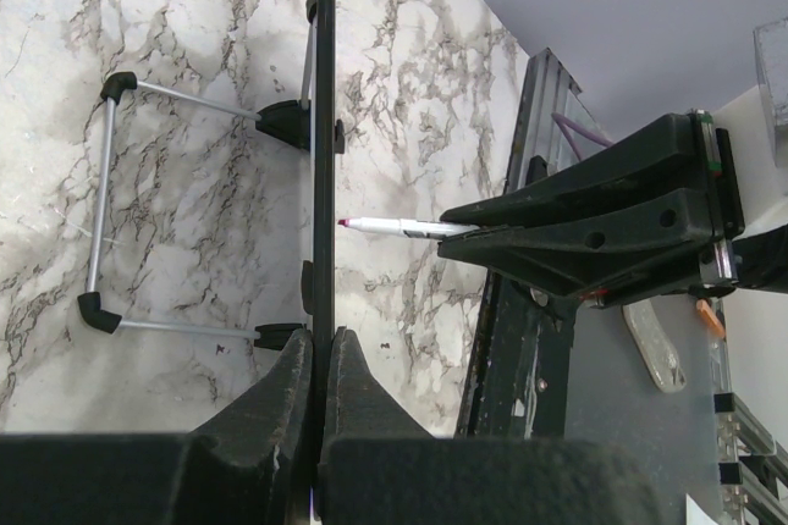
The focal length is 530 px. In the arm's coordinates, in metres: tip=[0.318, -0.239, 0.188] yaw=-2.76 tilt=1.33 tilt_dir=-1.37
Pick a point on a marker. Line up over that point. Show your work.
Marker: at (412, 228)
Spot straight below the gripper: (134, 413)
Offset right in the picture ≈ 0.100 m
Offset up in the picture ≈ 0.093 m
Picture right, in the arm's axes = (cos(yaw), sin(yaw)) = (cos(-2.76), sin(-2.76)) = (-0.928, -0.372)
Picture up, in the arm's axes = (-sin(yaw), cos(yaw)) = (0.372, -0.928)
Move = offset right · picture right + offset up · picture up = 0.100 · (-0.928, -0.372) + 0.093 · (0.372, -0.928) = (-0.058, -0.124) m
Target = tip + move = (0.318, -0.239) + (-0.058, -0.124) = (0.260, -0.363) m
Distance to move = √((-0.058)² + (-0.124)²) = 0.137 m
Lined up to begin with (within 0.02 m)? 0.137 ≥ 0.02, so no
